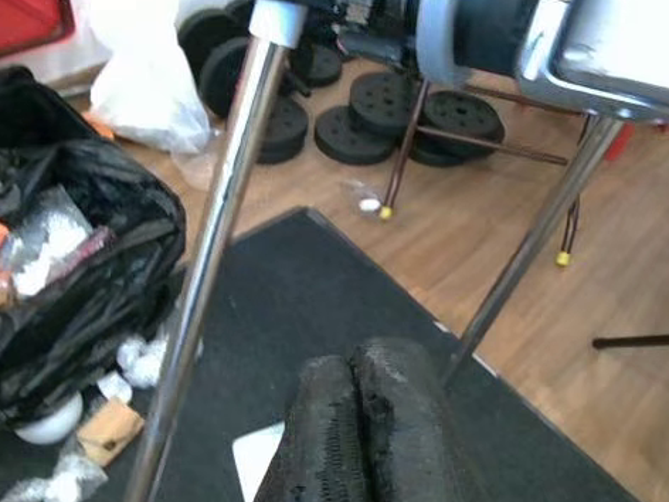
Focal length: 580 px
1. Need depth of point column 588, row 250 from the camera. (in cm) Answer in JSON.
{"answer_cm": 138}
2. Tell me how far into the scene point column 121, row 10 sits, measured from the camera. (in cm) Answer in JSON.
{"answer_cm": 125}
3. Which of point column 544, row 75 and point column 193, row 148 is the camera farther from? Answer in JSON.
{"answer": "point column 193, row 148"}
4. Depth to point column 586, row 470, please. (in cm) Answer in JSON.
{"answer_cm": 98}
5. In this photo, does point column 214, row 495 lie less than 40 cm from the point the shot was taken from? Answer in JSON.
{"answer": false}
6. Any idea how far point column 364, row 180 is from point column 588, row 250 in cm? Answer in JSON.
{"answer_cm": 56}
